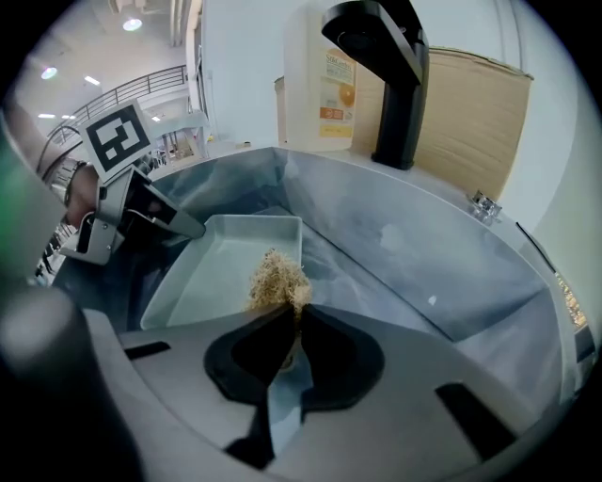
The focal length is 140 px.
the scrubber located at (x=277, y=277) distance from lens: 11.9 centimetres.
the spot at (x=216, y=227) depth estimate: 22.9 centimetres.
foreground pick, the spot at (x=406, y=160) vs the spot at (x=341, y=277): The spot at (x=406, y=160).
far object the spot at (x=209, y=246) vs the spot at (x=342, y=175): The spot at (x=209, y=246).
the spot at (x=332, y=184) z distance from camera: 17.4 centimetres.
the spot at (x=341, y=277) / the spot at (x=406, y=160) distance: 16.7 centimetres.
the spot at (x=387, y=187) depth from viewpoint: 12.0 centimetres.
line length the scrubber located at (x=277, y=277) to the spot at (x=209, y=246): 16.4 centimetres.
